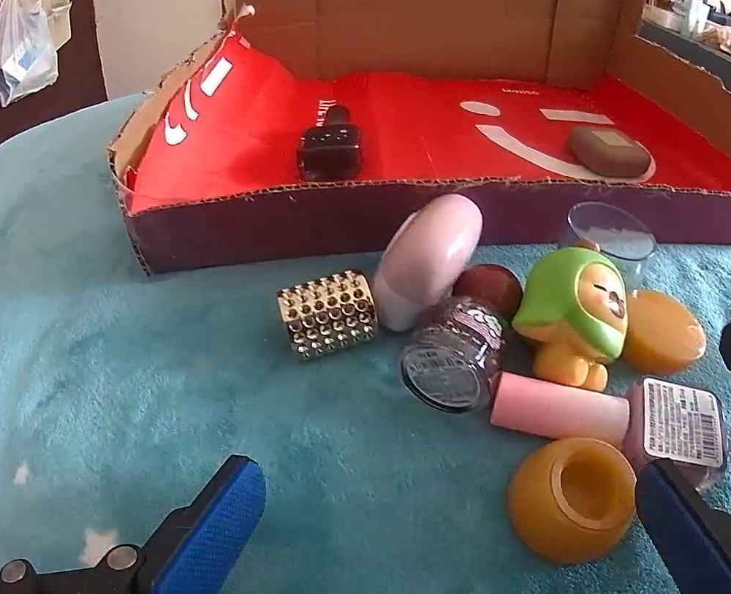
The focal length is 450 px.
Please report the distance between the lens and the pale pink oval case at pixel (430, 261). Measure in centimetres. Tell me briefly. I'd say 13.8 cm.
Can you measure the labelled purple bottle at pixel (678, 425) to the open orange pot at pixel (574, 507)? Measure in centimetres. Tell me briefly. My estimate is 4.3 cm.
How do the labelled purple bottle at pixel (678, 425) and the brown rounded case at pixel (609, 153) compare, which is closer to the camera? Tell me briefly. Closer: the labelled purple bottle
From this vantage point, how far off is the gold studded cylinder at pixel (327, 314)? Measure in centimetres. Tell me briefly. Maybe 14.6 cm.
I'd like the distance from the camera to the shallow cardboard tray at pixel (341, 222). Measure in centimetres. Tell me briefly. It's roughly 17.8 cm from the lens.
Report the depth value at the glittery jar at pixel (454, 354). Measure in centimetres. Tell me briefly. It's about 12.5 cm away.
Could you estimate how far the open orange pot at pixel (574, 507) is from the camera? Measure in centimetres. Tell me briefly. Maybe 10.0 cm.
